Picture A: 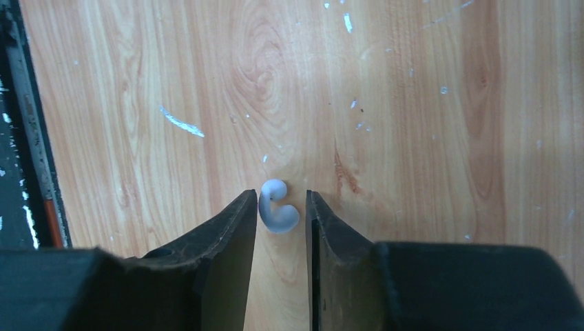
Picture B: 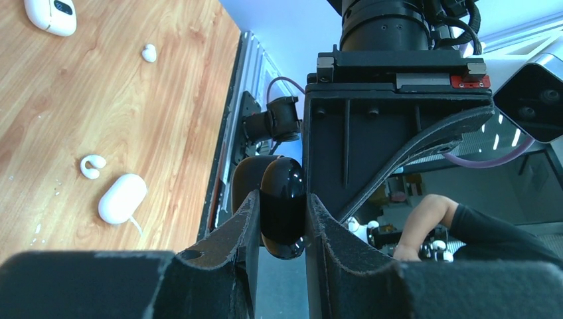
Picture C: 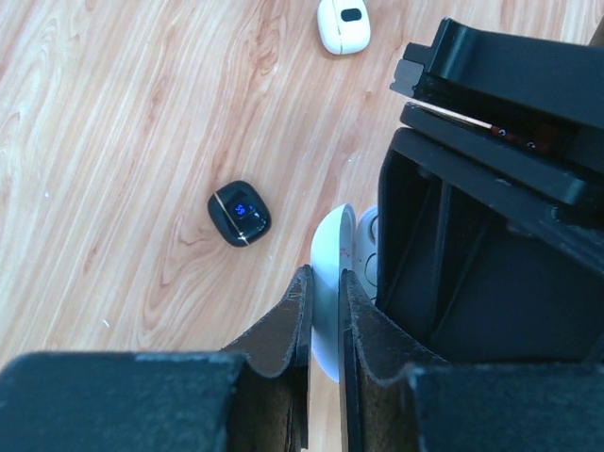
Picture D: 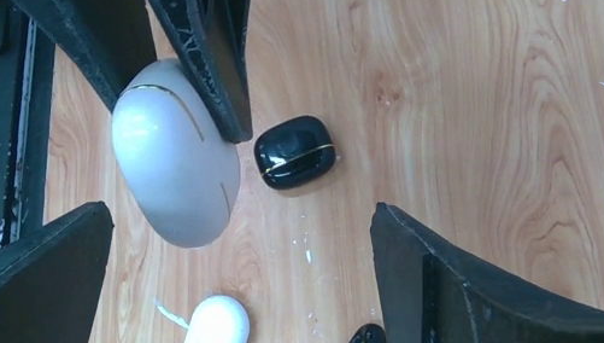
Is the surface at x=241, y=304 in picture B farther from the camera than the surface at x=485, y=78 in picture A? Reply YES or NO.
NO.

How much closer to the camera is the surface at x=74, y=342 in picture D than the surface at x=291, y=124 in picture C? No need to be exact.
10 inches.

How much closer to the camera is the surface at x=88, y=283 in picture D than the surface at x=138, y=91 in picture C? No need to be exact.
10 inches.

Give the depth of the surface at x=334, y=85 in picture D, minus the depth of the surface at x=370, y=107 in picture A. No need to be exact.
9 inches.

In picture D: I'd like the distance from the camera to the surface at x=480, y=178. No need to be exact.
Approximately 14 inches.

